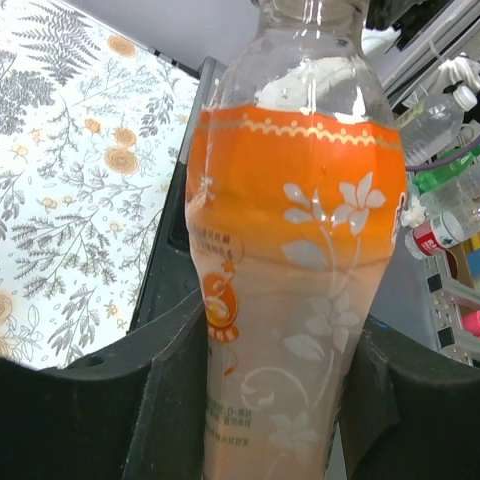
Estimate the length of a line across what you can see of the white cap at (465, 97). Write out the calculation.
Real size ≈ 4.1 cm
Edges: (457, 89), (474, 106)
Size in the image = √((474 - 457)² + (106 - 89)²) = 24 px
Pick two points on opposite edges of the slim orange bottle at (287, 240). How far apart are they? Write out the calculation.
Real size ≈ 4.7 cm
Edges: (190, 240), (395, 240)
Size in the image = 395 - 190 = 205 px
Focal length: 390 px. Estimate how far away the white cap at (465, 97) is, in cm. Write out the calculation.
Distance = focal length · real size / size in the image = 390 · 4.1 / 24 = 66.6 cm
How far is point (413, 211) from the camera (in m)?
0.812
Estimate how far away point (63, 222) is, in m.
0.401
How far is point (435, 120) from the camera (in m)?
0.681
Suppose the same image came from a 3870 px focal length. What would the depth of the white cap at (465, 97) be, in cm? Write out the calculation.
Distance = focal length · real size / size in the image = 3870 · 4.1 / 24 = 661.1 cm
